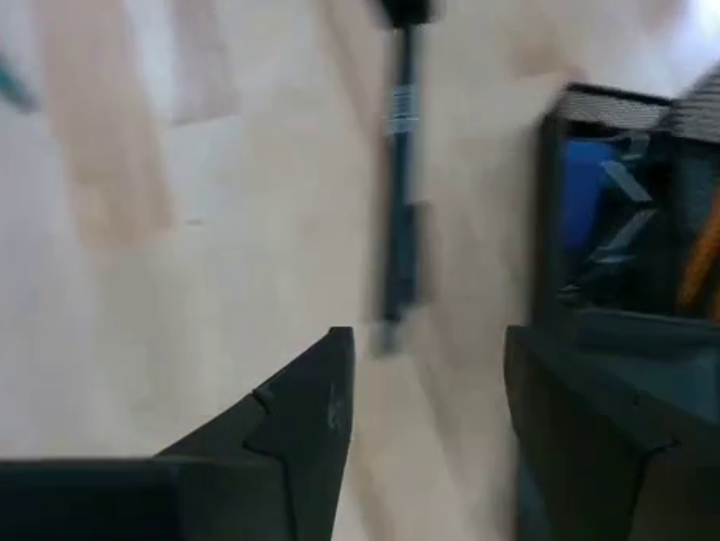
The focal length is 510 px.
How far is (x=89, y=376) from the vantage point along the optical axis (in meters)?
0.229

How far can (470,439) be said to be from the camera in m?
0.231

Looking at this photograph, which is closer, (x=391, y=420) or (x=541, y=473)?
(x=541, y=473)

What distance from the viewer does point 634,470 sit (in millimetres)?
59

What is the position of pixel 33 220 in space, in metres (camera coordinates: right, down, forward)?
(-0.149, -0.023, 0.242)

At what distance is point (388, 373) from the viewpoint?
235 mm

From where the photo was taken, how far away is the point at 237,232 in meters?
0.245

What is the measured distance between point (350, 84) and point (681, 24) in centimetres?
19.5

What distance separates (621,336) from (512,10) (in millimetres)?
186

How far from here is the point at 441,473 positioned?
22.7 centimetres

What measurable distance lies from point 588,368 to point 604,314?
0.414 ft

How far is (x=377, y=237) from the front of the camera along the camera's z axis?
0.814 feet

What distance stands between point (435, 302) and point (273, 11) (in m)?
0.172

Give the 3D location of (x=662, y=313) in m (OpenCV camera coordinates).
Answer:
(0.135, 0.019, 0.220)

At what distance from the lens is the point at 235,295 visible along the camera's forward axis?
0.239m

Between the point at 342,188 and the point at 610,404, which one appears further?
the point at 342,188

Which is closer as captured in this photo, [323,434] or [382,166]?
[323,434]
